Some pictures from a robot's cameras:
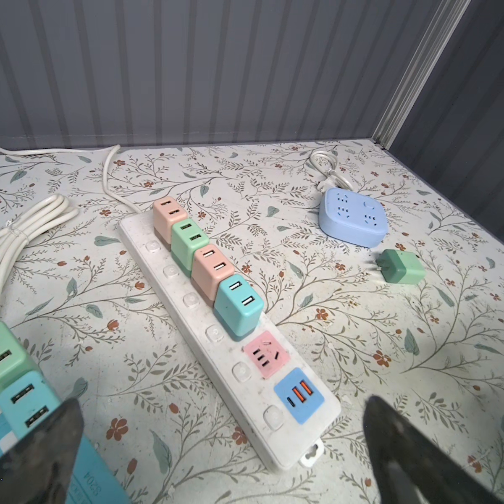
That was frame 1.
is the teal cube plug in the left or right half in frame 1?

right

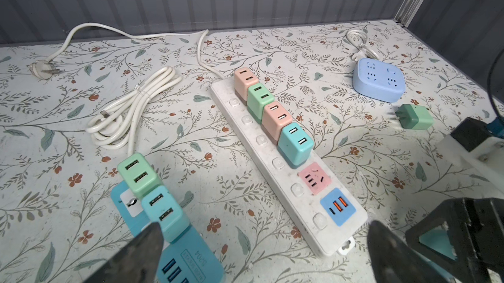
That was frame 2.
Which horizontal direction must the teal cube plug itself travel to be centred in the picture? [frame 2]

left

